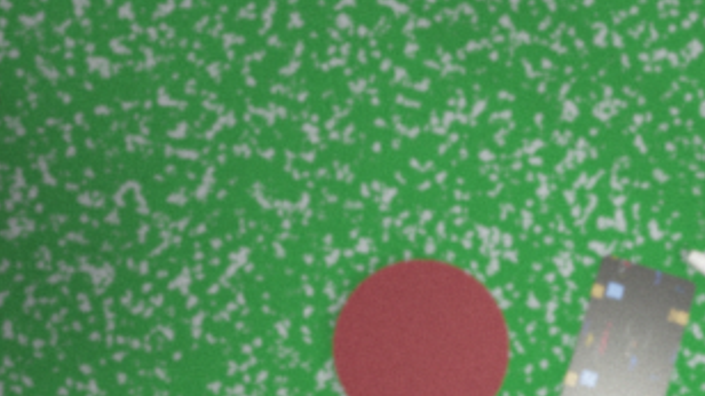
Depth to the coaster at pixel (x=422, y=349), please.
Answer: About 42.7 cm.
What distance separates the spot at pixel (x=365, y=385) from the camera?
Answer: Somewhere near 42.5 cm.
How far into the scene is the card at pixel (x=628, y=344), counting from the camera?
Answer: I'd say 42.4 cm.
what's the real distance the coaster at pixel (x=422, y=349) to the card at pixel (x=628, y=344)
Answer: 11.2 cm
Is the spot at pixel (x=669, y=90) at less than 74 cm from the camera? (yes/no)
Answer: yes
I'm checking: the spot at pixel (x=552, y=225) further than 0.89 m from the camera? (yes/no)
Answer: no
